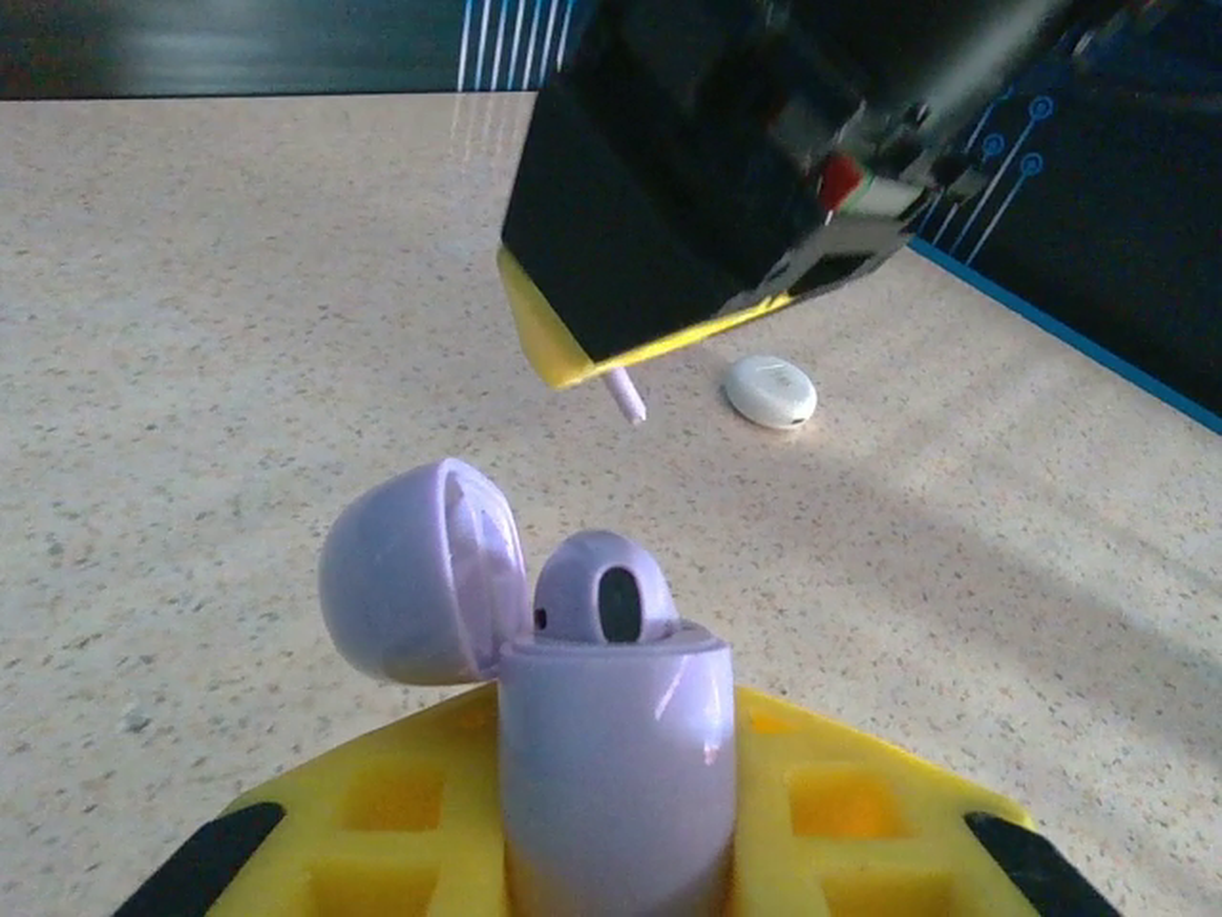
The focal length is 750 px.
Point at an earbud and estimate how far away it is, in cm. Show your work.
Position in the image: (600, 593)
Edges: (537, 587), (667, 587)
Size in pixels = 667 - 537 = 130 px
Actual size ≈ 1.1 cm
Distance = focal length × actual size / size in pixels = 750 × 1.1 / 130 = 6.3 cm
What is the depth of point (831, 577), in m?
0.325
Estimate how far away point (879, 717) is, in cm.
27.6
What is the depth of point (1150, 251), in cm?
58.0
